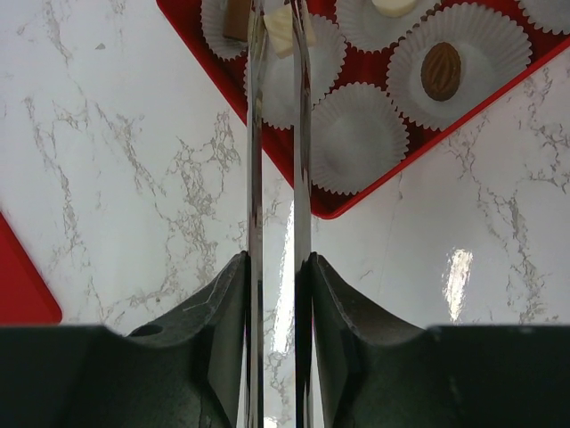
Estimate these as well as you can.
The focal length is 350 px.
Q1. Tell me whether pixel (x=386, y=109) is closer to the camera than pixel (x=289, y=329).
A1. Yes.

Q2. Tell me whether pixel (x=143, y=366) is closer to the camera than pixel (x=313, y=58).
A2. Yes.

Q3. Tell me whether pixel (x=233, y=381) is closer to the camera than pixel (x=435, y=50).
A3. Yes.

